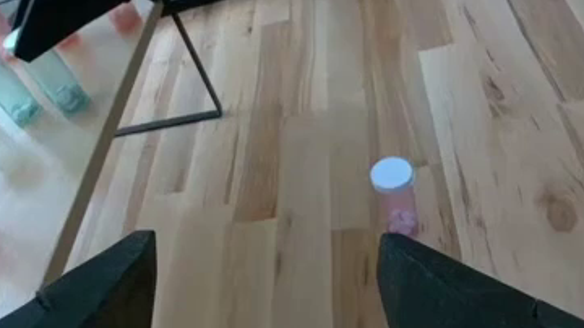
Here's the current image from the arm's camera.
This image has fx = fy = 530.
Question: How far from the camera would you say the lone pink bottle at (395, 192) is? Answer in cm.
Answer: About 35.0cm

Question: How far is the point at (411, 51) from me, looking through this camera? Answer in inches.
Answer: About 20.9in

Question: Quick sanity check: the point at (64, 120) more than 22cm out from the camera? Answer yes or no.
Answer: Yes

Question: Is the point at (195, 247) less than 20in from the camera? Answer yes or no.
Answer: Yes

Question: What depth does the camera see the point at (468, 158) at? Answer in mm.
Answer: About 424mm

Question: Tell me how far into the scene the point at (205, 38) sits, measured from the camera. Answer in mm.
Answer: About 658mm

